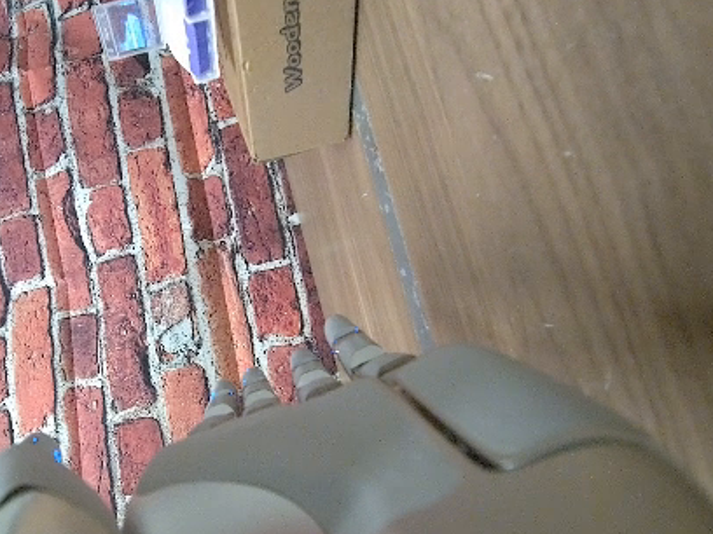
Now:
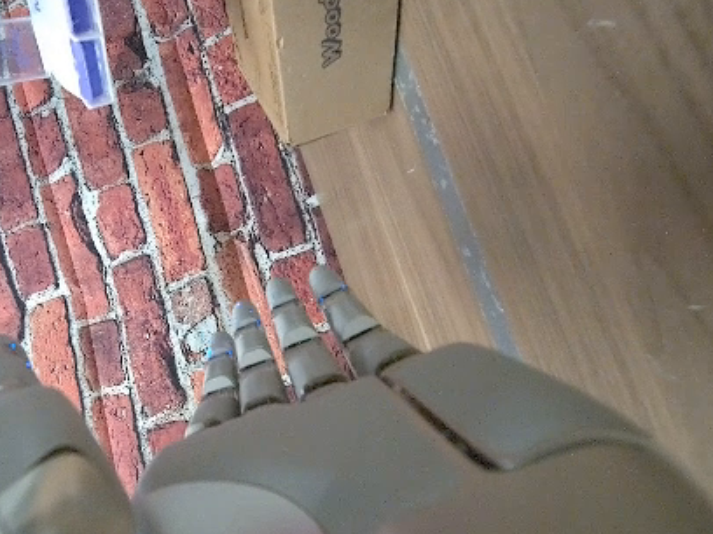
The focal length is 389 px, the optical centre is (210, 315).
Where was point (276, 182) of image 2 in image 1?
[261, 198]
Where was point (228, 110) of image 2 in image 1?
[221, 126]
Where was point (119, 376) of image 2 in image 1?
[94, 368]
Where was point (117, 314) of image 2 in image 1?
[98, 309]
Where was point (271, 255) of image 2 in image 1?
[250, 267]
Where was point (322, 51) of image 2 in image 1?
[284, 77]
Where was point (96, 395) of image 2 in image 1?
[70, 385]
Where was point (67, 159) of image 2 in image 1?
[64, 156]
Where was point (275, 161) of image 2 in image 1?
[261, 178]
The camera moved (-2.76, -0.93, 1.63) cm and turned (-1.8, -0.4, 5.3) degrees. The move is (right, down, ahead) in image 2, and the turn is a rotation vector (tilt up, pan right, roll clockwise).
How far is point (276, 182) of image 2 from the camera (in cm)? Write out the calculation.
Same point in image 1: (261, 198)
Lens distortion: small, but non-square pixels can throw off triangulation
Depth ≈ 49.5 cm
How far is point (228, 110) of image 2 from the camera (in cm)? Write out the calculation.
Same point in image 1: (221, 126)
Lens distortion: small, but non-square pixels can throw off triangulation
Depth ≈ 51.3 cm
